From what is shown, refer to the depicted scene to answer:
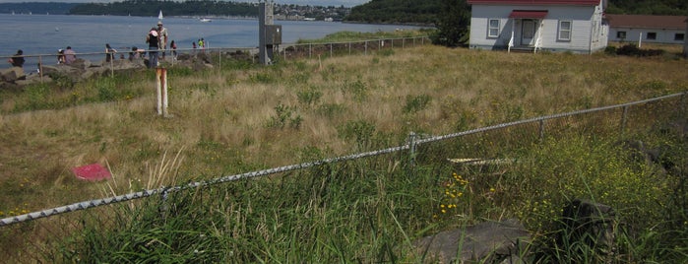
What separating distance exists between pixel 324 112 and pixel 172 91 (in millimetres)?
5499

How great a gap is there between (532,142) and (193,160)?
17.8ft

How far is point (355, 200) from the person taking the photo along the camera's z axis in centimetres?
566

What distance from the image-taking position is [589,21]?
3894cm

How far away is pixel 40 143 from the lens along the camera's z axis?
10.9m

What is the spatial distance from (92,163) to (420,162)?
553cm

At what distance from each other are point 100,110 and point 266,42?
12.8m

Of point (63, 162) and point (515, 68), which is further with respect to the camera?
point (515, 68)

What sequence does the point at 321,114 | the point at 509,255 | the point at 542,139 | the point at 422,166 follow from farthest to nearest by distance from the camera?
the point at 321,114 → the point at 542,139 → the point at 422,166 → the point at 509,255

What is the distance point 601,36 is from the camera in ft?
142

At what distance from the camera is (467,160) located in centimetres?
745

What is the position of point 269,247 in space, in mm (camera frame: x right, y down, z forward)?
(-563, 871, 4434)

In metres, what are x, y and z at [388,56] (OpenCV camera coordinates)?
(2.41, -4.10, 32.09)

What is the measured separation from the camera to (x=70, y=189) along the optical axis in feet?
27.0

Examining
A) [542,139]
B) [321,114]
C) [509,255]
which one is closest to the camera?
[509,255]

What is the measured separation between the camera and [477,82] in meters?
20.9

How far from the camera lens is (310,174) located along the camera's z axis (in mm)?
5988

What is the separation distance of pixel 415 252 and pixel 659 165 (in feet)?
17.8

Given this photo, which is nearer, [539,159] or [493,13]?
[539,159]

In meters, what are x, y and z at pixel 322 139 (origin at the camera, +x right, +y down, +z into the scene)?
(-0.40, 0.14, 10.99)

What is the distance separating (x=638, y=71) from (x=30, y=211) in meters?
26.2

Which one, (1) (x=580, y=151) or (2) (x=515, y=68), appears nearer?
(1) (x=580, y=151)

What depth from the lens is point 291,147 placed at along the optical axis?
10602 millimetres
